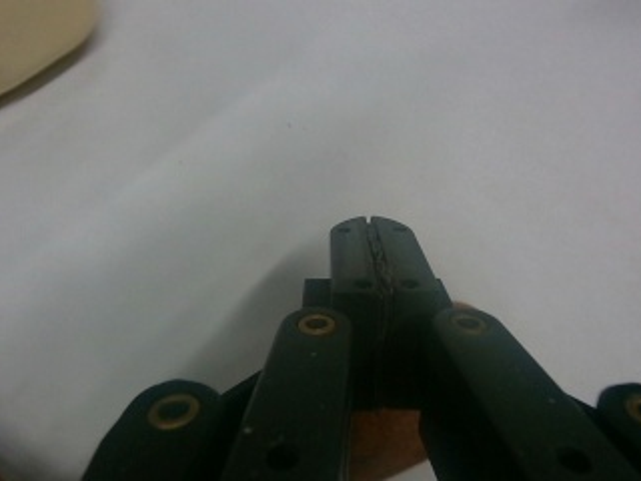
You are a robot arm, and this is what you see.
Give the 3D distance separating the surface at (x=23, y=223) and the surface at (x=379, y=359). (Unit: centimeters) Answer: approx 10.9 centimeters
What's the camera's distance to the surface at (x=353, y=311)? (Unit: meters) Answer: It's about 0.077 meters away.
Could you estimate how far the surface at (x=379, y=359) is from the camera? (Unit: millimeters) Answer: About 77 millimeters.
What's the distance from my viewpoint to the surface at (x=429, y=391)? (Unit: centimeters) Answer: The surface at (x=429, y=391) sits about 7.1 centimeters away.
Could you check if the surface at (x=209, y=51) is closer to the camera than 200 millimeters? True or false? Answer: True.
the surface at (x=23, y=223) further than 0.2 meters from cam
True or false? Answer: False.
